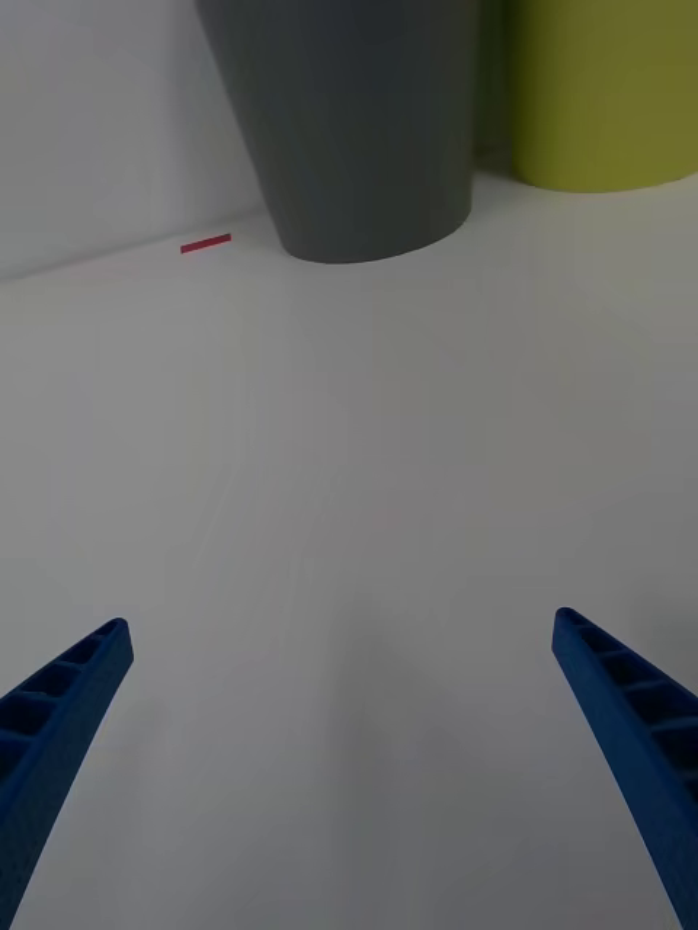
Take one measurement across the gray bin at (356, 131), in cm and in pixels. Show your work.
Actual span ≈ 16.0 cm
Edge pixels: (240, 132), (473, 132)
Span in the image = 473 - 240 = 233 px
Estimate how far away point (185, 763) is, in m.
0.174
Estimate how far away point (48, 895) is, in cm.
15.5
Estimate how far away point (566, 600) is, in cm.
18.9
